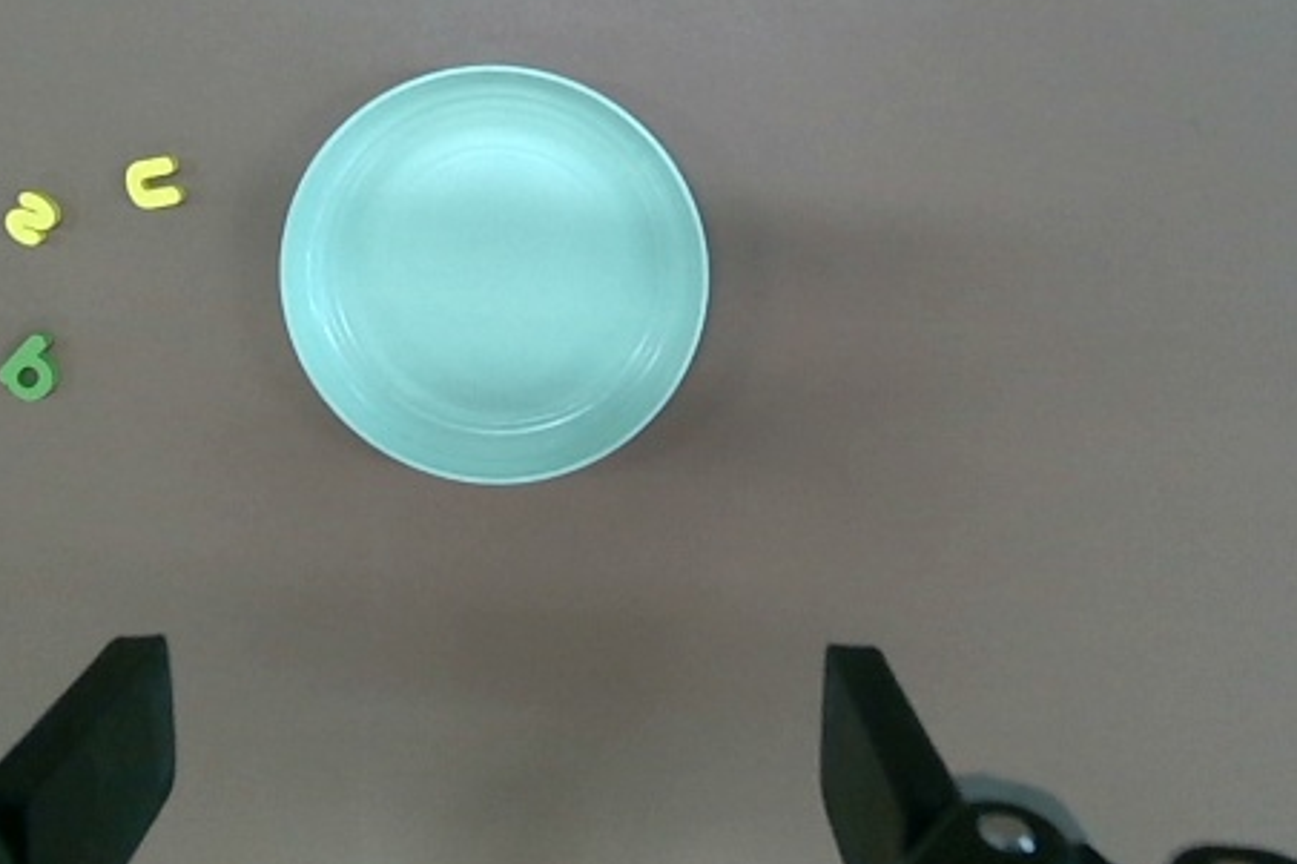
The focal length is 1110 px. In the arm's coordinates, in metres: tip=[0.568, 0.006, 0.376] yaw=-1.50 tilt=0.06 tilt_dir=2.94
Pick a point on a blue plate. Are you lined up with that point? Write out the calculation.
Blue plate: at (494, 248)
Going straight down, the gripper lands at: (563, 255)
Offset right in the picture ≈ -0.032 m
Offset up in the picture ≈ 0.003 m
Picture right, in the arm's axes = (cos(yaw), sin(yaw)) = (cos(-1.50), sin(-1.50)) = (0.071, -0.997)
Picture up, in the arm's axes = (-sin(yaw), cos(yaw)) = (0.997, 0.071)
Move = offset right · picture right + offset up · picture up = -0.032 · (0.071, -0.997) + 0.003 · (0.997, 0.071) = (0.001, 0.032) m
Goal = tip + move = (0.568, 0.006) + (0.001, 0.032) = (0.569, 0.038) m
Distance to move = √(0.001² + 0.032²) = 0.032 m
Lined up (within 0.02 m)? 0.032 ≥ 0.02, so no
